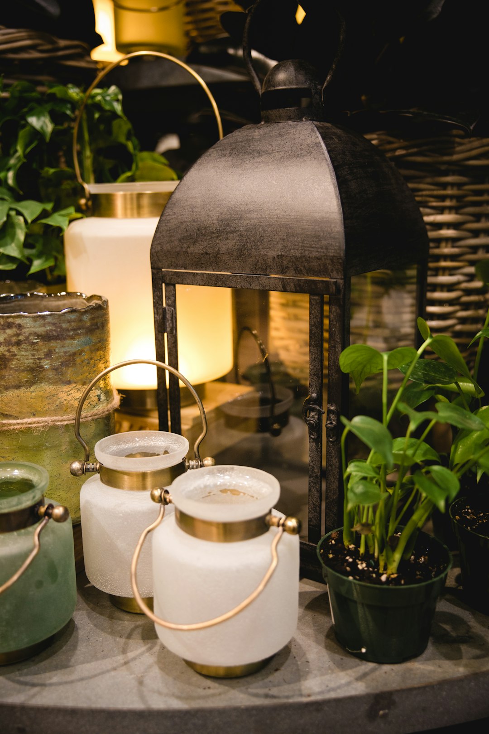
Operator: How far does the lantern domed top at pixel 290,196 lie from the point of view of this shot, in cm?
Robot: about 76.2 cm
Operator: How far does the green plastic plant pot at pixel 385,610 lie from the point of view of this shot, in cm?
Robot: about 69.9 cm
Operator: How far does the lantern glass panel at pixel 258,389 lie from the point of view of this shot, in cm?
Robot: about 83.6 cm
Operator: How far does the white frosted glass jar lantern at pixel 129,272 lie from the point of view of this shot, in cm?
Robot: about 93.7 cm
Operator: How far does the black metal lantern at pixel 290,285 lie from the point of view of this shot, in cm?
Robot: about 76.3 cm
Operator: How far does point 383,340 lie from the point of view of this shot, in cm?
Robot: about 92.0 cm
